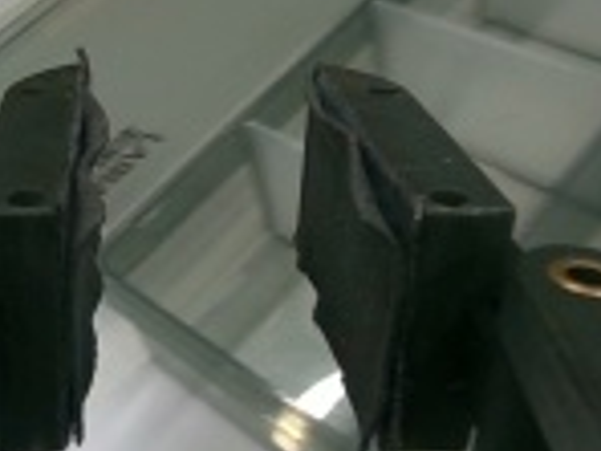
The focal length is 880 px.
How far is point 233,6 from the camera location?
0.290 m

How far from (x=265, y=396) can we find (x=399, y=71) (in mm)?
103

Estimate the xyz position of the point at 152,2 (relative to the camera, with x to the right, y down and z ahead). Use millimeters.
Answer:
(-51, -77, 298)

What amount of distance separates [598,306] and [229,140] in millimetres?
132

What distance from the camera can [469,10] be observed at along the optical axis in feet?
0.880

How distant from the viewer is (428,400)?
88 millimetres

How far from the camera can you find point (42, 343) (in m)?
0.081

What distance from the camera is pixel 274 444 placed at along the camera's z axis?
7.58 inches

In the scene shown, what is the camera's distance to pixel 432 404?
0.290 feet

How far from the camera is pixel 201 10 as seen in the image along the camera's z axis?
0.291 m

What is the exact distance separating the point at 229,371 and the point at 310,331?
0.156ft

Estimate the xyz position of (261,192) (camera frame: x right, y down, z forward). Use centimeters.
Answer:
(-1.0, -0.8, 21.8)

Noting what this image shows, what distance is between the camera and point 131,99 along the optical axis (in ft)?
0.877

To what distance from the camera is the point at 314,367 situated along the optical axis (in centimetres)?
20.7

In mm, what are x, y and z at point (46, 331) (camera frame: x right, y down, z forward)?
(-24, 10, 81)

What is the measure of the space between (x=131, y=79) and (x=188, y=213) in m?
0.088

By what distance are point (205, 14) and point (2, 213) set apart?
0.225 meters

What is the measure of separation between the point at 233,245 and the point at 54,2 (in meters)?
0.135
